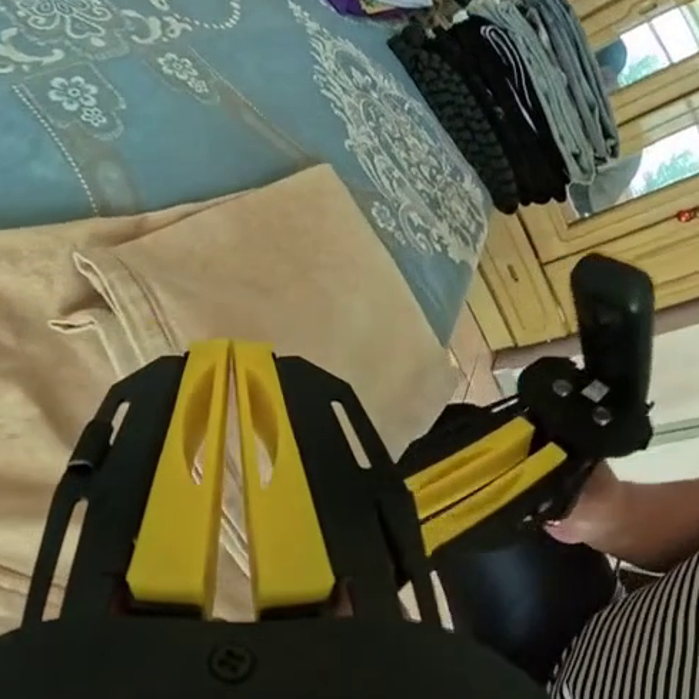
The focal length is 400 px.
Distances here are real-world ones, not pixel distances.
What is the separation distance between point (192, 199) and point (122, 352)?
0.175m

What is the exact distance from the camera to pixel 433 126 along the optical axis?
0.856 m

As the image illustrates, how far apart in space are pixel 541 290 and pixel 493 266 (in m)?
0.300

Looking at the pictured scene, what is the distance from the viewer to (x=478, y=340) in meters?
2.424

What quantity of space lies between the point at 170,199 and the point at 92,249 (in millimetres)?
104

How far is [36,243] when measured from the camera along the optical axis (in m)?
0.199

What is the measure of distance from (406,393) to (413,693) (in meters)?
0.402

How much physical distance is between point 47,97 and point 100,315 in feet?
0.734

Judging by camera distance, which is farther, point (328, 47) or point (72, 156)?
point (328, 47)

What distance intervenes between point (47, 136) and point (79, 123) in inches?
1.35

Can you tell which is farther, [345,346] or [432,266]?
[432,266]

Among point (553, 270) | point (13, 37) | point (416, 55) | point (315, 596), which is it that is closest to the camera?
point (315, 596)

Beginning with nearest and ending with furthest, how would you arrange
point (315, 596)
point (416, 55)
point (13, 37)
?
1. point (315, 596)
2. point (13, 37)
3. point (416, 55)

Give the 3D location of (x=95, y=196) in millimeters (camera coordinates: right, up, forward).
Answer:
(-194, 126, 261)

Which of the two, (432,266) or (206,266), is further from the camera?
(432,266)

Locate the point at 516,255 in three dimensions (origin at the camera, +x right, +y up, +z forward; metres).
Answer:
(0.901, 0.486, 2.061)

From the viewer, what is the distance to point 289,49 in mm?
531

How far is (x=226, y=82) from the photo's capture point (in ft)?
1.334

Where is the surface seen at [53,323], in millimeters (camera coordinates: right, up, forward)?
(-186, 18, 208)

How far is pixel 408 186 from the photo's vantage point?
25.51 inches

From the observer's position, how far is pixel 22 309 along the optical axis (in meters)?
0.193

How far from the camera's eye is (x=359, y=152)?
57.0 cm

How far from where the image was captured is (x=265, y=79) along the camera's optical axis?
46.2 cm
